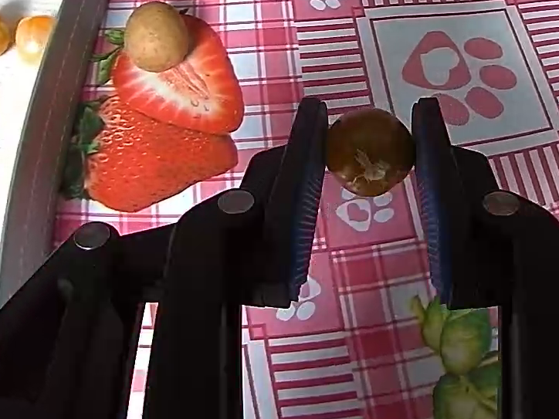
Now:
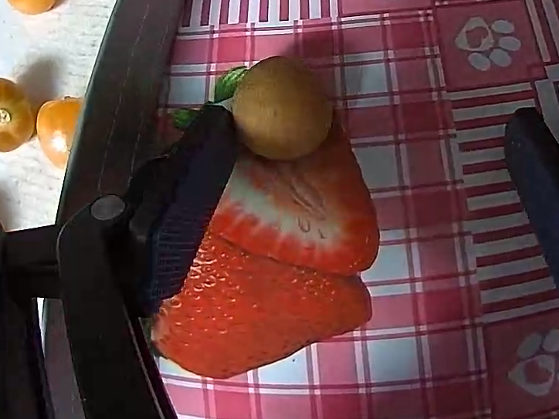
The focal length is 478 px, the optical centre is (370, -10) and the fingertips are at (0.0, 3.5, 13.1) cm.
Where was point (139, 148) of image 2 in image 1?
[85, 56]
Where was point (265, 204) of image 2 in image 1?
[169, 89]
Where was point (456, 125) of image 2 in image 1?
[299, 42]
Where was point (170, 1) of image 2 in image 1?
out of view
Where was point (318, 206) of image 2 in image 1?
[204, 90]
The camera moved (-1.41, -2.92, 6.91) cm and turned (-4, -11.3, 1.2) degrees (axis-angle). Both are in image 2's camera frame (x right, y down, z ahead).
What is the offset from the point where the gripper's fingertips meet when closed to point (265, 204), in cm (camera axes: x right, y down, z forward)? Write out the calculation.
In image 1: (169, 89)
Lens distortion: large, but it has little effect on this depth
Without the rotation = (169, 89) rotated by (4, 11.3, -1.2) degrees = (276, 53)
Parallax in y = 53 - 204 = -151 px
Pixels from centre = 53 - (-10) = 63 px
Depth = (focal length * move down - pixels from centre * move ahead) / parallax = (478 * (-2.92) - 63 * 6.91) / (-151) = (-1395.76 - 435.33) / (-151) = -1831.09 / (-151) = 12.1 cm
Right of the camera ~ -2.9 cm
Down from the camera ~ 6.0 cm
From the fingertips = (right, down, depth) - fingertips = (-2.9, 6.0, 12.1) - (0.0, 3.5, 13.1) = (-2.9, 2.5, -1.0) cm
Would closing now pinch that exact spot? no
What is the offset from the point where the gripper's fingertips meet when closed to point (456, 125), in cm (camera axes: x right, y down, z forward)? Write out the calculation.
In image 1: (299, 42)
Lens distortion: small
Without the rotation = (299, 42) rotated by (4, 11.3, -1.2) degrees = (395, 8)
Parallax in y = 8 - 125 = -117 px
Pixels from centre = 8 - (-10) = 18 px
Depth = (focal length * move down - pixels from centre * move ahead) / parallax = (478 * (-2.92) - 18 * 6.91) / (-117) = (-1395.76 - 124.38) / (-117) = -1520.14 / (-117) = 13.0 cm
Right of the camera = (x - centre x) * depth / focal length = (456 - 370) * 13.0 / 478 = 2.3 cm
Down from the camera = (y - centre y) * depth / focal length = (125 - (-10)) * 13.0 / 478 = 3.7 cm
From the fingertips = (right, down, depth) - fingertips = (2.3, 3.7, 13.0) - (0.0, 3.5, 13.1) = (2.3, 0.2, -0.1) cm
Would closing now pinch that exact spot? maybe
